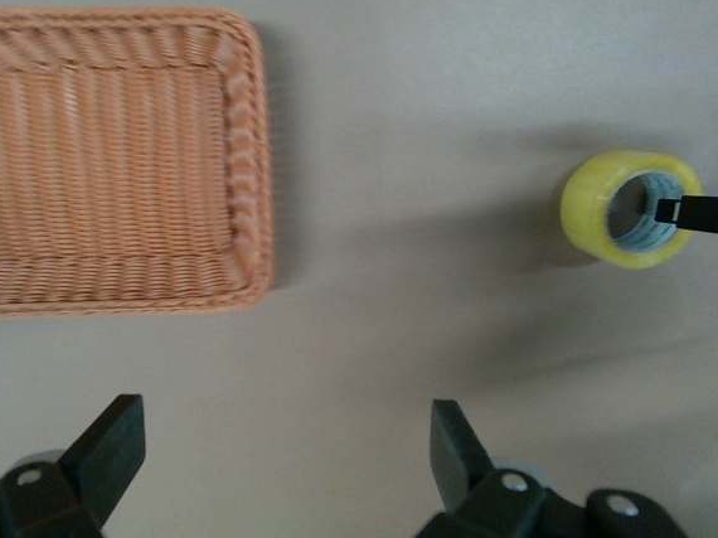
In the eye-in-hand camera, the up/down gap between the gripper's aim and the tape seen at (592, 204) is 2.8 inches up.
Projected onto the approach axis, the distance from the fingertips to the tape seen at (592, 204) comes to 11.3 inches.
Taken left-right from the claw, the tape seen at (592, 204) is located 10.2 inches right.
